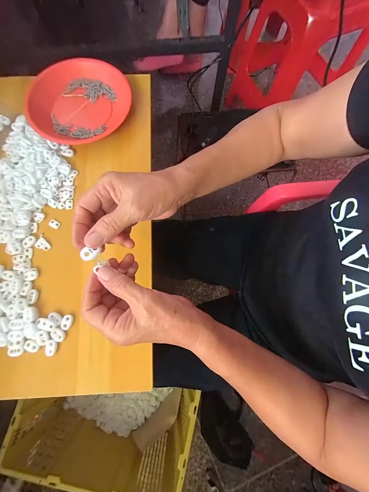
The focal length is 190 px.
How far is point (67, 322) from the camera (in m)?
0.297
